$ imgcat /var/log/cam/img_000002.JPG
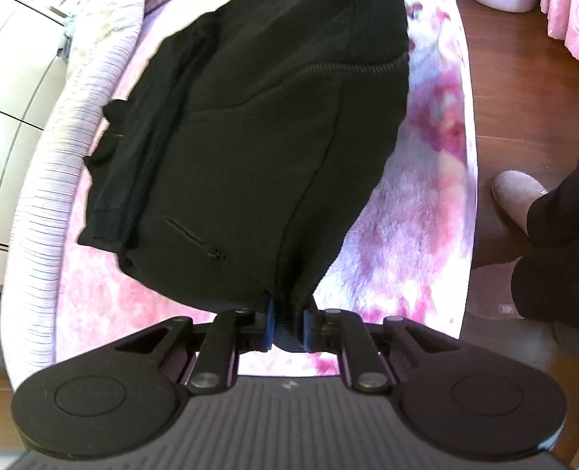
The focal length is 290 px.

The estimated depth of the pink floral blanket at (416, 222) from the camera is 0.184 m.
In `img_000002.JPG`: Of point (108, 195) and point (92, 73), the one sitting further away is point (92, 73).
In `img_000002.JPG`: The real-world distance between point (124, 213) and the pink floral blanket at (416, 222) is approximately 0.385 m.
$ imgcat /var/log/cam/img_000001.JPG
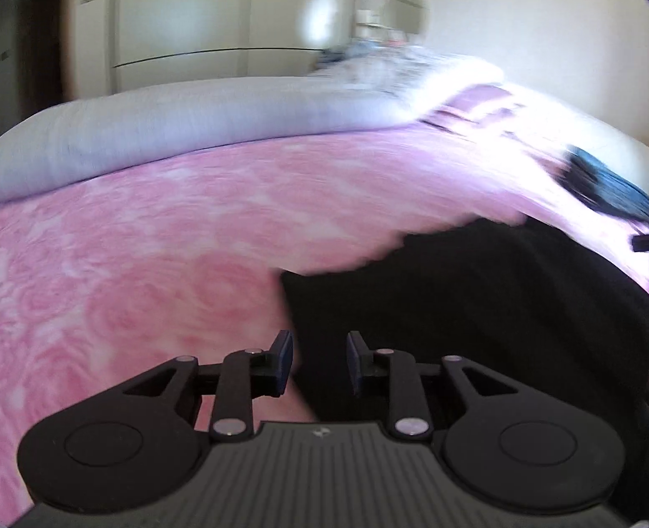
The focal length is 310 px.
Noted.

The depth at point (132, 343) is 0.199 m.
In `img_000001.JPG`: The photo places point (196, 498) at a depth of 0.036 m.
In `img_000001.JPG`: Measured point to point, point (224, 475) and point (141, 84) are 1.821 m apart.
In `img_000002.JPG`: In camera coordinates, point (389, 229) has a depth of 0.192 m.
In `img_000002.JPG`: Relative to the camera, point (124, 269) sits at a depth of 0.354 m.
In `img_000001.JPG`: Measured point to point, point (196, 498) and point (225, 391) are 0.036 m apart.
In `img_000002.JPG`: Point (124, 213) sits 0.372 m from the camera.
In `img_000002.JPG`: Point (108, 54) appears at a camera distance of 0.600 m.
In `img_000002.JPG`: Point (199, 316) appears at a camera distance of 0.264 m.
